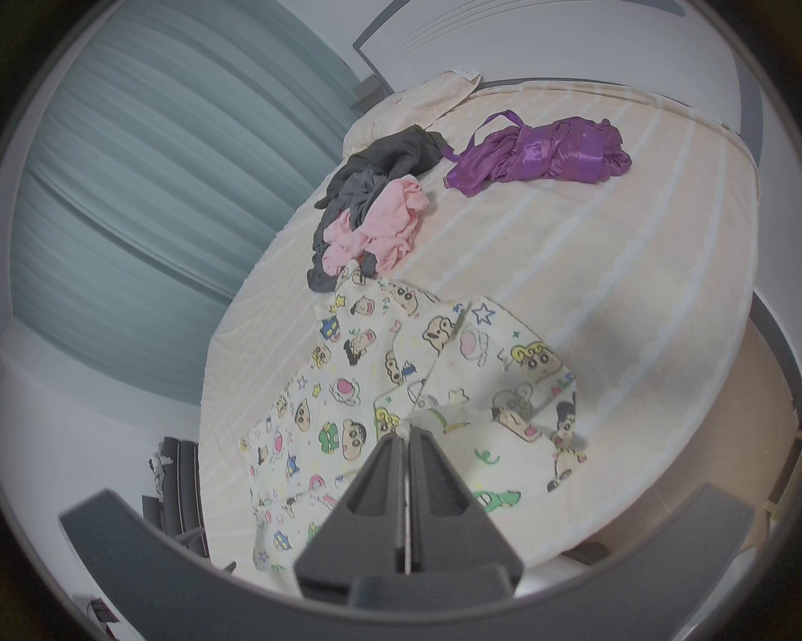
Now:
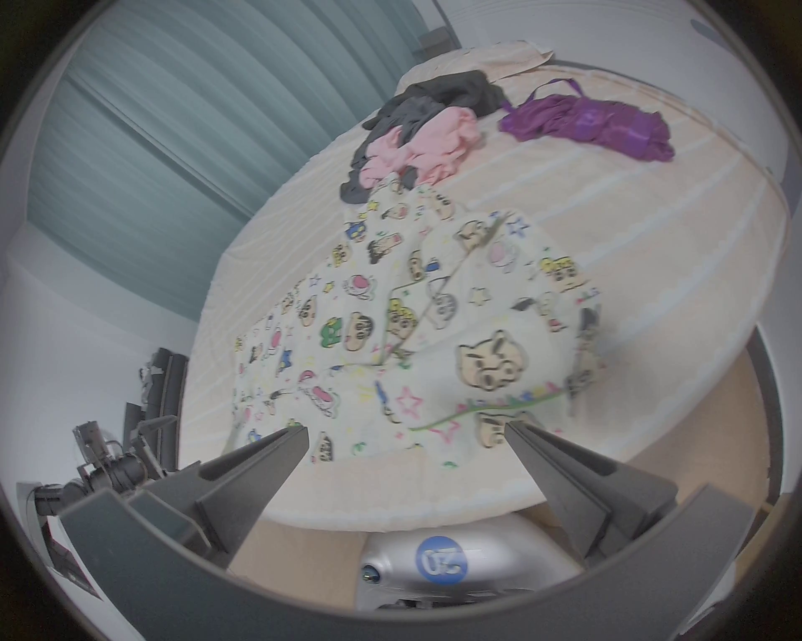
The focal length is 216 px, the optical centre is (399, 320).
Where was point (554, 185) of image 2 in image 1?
[513, 247]
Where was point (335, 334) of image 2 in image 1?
[333, 439]
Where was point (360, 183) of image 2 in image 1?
[324, 271]
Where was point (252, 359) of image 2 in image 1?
[260, 461]
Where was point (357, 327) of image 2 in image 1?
[351, 435]
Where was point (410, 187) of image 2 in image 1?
[372, 274]
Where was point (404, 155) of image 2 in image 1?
[359, 240]
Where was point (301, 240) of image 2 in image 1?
[282, 333]
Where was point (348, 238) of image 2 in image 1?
[323, 338]
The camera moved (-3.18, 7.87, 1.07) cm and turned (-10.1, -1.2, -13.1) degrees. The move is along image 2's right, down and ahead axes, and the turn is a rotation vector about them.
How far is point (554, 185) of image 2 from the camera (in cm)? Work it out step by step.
In image 1: (513, 247)
Lens distortion: too large to triangulate
Estimated depth ≈ 21.7 cm
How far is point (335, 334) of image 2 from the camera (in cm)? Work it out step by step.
In image 1: (333, 439)
Lens distortion: too large to triangulate
Estimated depth ≈ 29.8 cm
